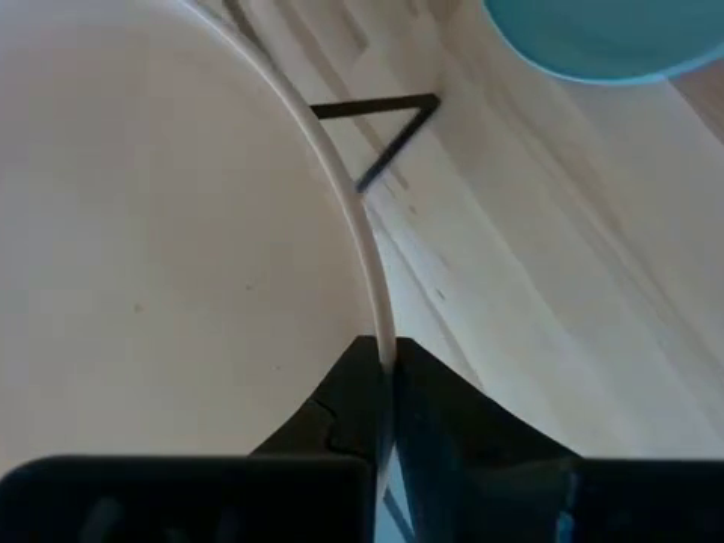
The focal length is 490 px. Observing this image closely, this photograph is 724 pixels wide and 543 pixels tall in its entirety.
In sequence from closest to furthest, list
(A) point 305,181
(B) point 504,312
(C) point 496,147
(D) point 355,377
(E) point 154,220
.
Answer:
(D) point 355,377, (A) point 305,181, (E) point 154,220, (C) point 496,147, (B) point 504,312

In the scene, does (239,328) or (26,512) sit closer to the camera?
(26,512)

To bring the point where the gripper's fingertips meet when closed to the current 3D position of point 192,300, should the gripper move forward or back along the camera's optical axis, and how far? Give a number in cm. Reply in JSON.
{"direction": "forward", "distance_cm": 2.4}

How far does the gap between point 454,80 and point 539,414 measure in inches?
10.04

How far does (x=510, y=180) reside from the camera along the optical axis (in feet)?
1.125

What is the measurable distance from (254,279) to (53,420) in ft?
0.293

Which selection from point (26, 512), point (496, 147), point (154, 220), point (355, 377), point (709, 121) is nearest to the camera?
point (26, 512)

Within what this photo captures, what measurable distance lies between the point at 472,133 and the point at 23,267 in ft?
0.964

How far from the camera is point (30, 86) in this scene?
0.428ft

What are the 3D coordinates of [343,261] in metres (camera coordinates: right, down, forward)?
(-0.004, -0.002, 0.112)

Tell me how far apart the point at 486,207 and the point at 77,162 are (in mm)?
284

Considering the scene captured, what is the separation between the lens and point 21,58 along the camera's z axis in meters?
0.127

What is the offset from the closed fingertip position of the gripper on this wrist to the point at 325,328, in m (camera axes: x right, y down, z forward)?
(-0.015, -0.006, 0.008)

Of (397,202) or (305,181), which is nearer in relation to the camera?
(305,181)

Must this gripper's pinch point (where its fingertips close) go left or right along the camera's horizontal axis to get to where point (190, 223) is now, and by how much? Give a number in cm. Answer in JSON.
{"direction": "left", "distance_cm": 5.2}

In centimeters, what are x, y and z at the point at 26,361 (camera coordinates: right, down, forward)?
(-10.9, 2.9, 15.3)

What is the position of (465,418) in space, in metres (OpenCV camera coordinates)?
(0.015, 0.021, 0.069)

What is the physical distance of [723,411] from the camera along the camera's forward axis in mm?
287

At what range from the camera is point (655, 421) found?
0.315 meters

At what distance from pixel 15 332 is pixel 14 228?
0.112 ft

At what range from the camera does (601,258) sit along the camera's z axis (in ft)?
1.030

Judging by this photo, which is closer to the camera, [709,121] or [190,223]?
[190,223]

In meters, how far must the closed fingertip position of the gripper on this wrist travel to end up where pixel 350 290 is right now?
0.018

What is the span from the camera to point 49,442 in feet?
0.501

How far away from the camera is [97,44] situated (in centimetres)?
12.0

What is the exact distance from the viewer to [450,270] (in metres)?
0.397

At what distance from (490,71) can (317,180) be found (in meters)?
0.269
